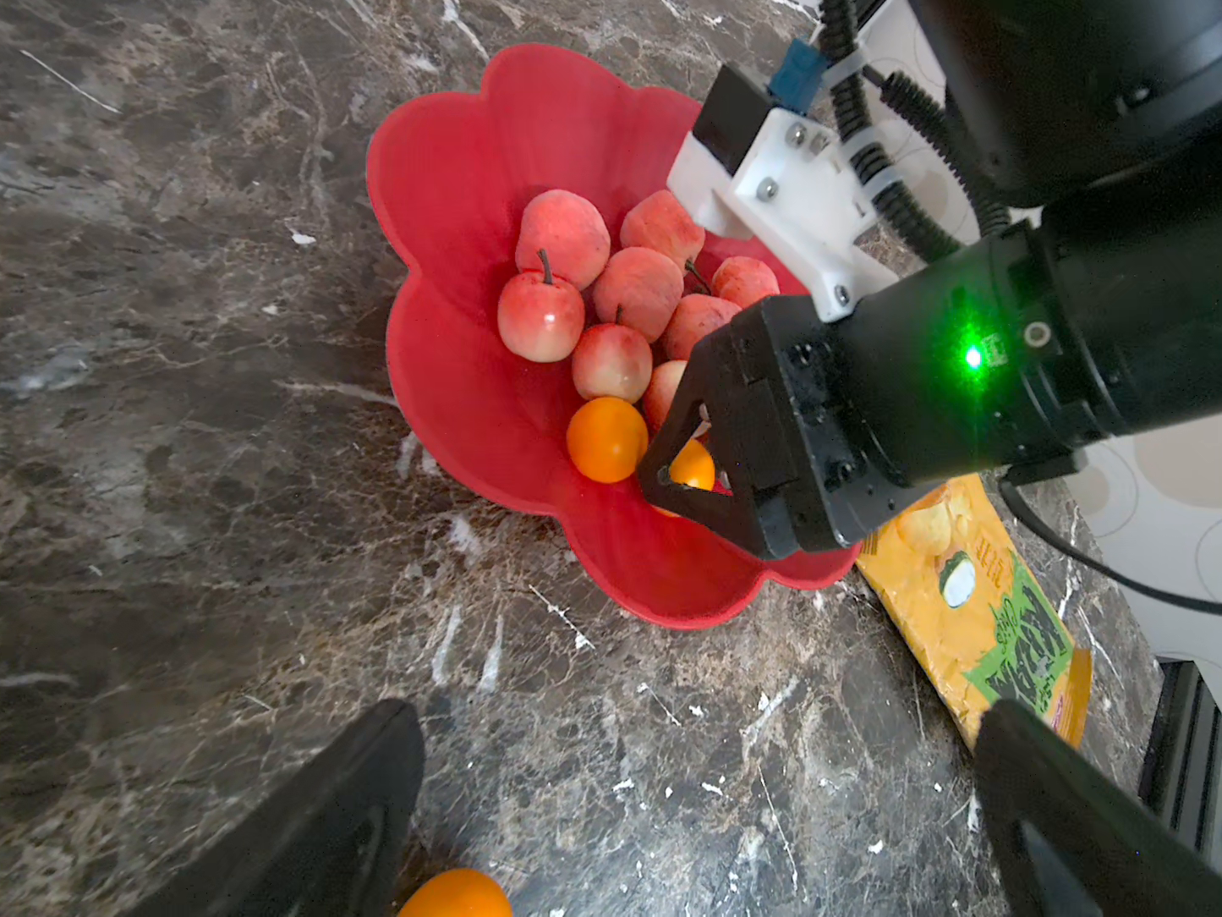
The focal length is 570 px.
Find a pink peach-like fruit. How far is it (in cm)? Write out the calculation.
Pixel: (639, 289)
Opposite edges: (601, 273), (674, 309)
Span in the image = sqrt((674 - 601)^2 + (309 - 273)^2) = 81 px
True span ≈ 3.6 cm
Distance from the camera = focal length * true span / span in the image = 570 * 3.6 / 81 = 25.3 cm
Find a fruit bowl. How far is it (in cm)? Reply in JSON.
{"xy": [455, 165], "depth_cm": 22.2}
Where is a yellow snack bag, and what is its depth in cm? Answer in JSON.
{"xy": [982, 613], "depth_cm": 34.5}
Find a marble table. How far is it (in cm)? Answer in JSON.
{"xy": [113, 343], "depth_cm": 17.3}
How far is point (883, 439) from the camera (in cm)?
15.8
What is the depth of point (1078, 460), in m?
0.142
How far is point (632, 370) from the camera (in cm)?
24.3
